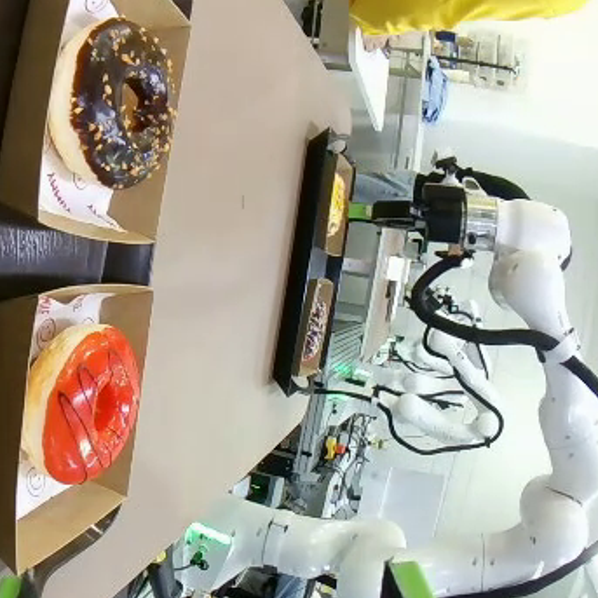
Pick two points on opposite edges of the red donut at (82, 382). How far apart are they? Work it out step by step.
Actual span ≈ 9.0 cm
Edges: (74, 484), (88, 324)
Span in the image = √((88 - 74)² + (484 - 324)²) = 161 px
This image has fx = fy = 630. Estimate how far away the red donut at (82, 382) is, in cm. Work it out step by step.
Depth = focal length × actual span / span in the image = 630 × 9.0 / 161 = 35.2 cm
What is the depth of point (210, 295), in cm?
58.5
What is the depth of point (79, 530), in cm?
36.3
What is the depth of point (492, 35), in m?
4.201
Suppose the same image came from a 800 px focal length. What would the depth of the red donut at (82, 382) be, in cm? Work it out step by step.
Depth = focal length × actual span / span in the image = 800 × 9.0 / 161 = 44.7 cm
